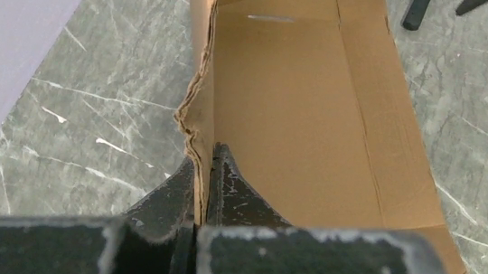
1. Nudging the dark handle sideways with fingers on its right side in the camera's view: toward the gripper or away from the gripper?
Toward the gripper.
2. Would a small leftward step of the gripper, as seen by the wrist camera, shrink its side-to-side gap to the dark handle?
No.
